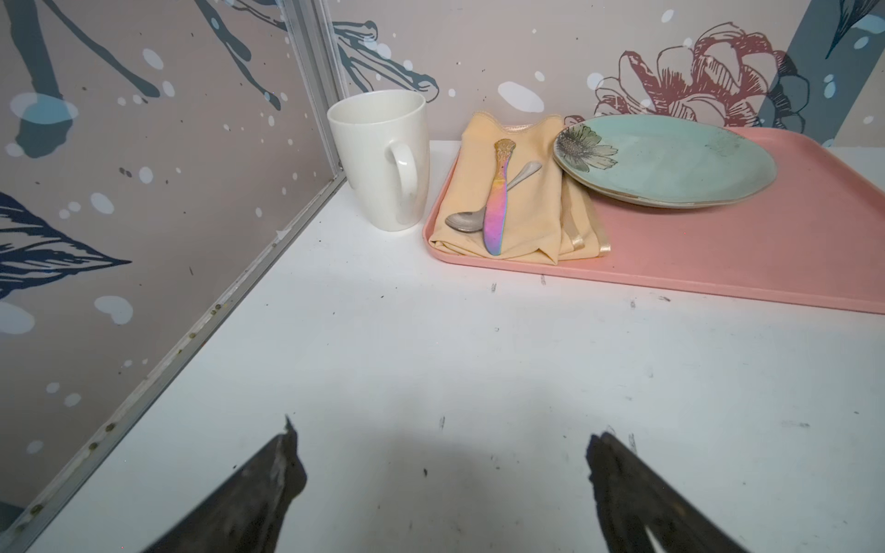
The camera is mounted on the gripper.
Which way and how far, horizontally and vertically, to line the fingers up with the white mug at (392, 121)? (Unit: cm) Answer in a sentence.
Aligning the claw with the white mug in the gripper frame takes 3.5 cm left and 7.6 cm up.
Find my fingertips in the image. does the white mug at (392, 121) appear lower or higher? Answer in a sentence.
In the image, the white mug at (392, 121) appears higher than the fingertips.
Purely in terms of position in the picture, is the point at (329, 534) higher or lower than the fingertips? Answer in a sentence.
In the picture, the point at (329, 534) appears lower than the fingertips.
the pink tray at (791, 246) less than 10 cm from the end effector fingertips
no
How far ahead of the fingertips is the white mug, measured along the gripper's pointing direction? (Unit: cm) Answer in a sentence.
The forward offset of the white mug from the gripper's fingertips along the tool axis is 18.7 cm.
